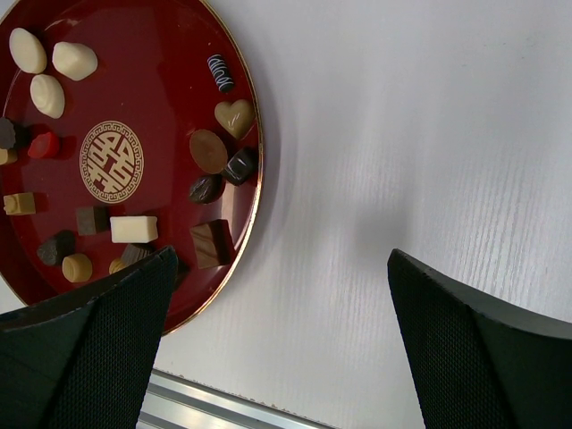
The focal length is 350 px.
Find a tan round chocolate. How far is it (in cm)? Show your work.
Location: (209, 152)
Endpoints: (198, 131), (219, 172)
Size in the image = √((219 - 198)² + (172 - 131)²) = 46 px
Real size ≈ 3.4 cm
Depth = focal length × real size / size in the image = 350 × 3.4 / 46 = 25.9 cm
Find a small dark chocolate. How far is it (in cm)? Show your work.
Location: (60, 246)
Endpoints: (50, 237), (65, 256)
Size in the image = √((65 - 50)² + (256 - 237)²) = 24 px
Real size ≈ 2.1 cm
Depth = focal length × real size / size in the image = 350 × 2.1 / 24 = 30.6 cm
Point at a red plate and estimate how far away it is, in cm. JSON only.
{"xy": [152, 85], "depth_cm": 28.0}
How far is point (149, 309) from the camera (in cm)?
12.1
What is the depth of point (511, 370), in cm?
6.8
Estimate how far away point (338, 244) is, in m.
0.245
